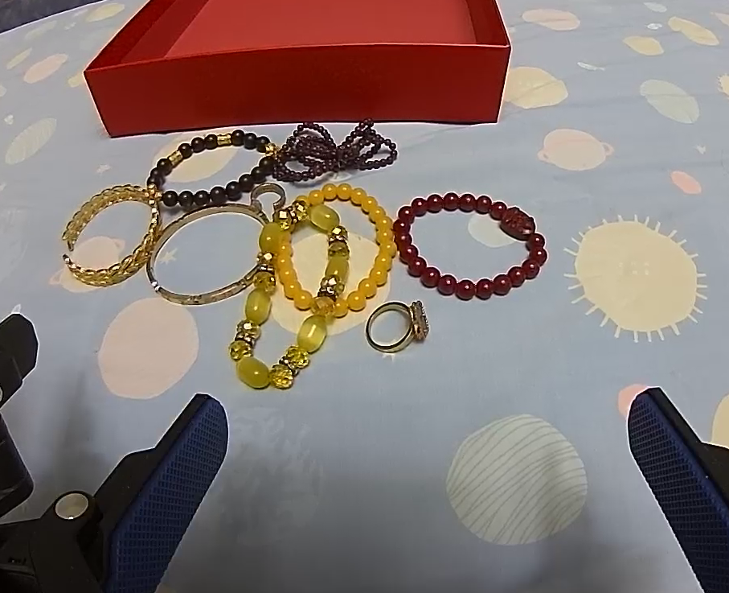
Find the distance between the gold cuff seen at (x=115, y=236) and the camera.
23.1 cm
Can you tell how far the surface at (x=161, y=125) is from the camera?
26.9 cm
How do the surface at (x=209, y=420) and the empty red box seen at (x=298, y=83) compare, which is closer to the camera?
the surface at (x=209, y=420)
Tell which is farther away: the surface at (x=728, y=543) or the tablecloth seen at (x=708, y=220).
the tablecloth seen at (x=708, y=220)
